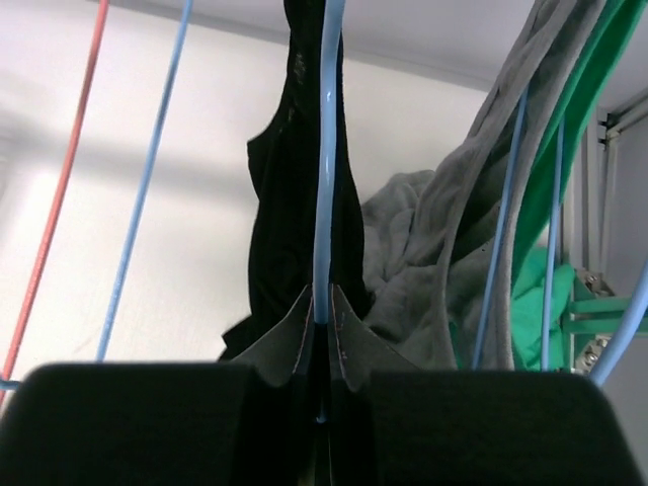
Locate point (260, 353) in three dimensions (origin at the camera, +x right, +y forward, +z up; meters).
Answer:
(-0.014, 0.085, -0.023)

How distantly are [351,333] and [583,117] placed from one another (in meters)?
0.196

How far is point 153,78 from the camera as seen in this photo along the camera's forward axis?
0.560m

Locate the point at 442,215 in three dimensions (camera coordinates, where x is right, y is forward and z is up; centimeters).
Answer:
(9.0, 30.0, 2.5)

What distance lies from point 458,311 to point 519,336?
0.275 metres

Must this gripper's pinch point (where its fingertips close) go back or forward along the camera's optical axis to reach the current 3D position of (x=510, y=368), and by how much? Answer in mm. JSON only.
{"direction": "forward", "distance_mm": 23}

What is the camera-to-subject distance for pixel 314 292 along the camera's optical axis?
126mm

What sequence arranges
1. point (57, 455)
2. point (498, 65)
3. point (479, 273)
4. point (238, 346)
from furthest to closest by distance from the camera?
point (498, 65)
point (238, 346)
point (479, 273)
point (57, 455)

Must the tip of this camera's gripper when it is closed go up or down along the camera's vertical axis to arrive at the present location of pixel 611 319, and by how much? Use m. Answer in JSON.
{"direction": "down", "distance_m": 0.058}

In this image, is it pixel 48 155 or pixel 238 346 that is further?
pixel 48 155

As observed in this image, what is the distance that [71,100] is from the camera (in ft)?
1.789

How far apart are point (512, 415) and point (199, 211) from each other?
0.525m

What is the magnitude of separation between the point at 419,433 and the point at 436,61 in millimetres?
643

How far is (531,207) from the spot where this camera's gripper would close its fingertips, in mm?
153

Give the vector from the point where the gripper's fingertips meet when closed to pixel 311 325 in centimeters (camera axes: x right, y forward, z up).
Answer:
(-0.2, -4.6, -0.3)

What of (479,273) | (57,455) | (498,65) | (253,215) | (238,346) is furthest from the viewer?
(498,65)

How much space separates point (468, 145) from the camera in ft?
0.904

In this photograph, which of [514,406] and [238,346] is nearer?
[514,406]

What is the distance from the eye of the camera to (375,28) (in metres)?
0.548

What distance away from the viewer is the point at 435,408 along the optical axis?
31 millimetres

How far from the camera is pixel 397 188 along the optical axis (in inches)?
20.71

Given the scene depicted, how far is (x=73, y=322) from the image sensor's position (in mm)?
481

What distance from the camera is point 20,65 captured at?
0.553 meters

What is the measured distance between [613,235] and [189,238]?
598 millimetres

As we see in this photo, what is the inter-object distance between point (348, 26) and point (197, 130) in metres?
0.258

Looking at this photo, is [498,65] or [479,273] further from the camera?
[498,65]

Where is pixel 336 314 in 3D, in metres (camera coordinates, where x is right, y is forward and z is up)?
(0.003, 0.112, -0.019)
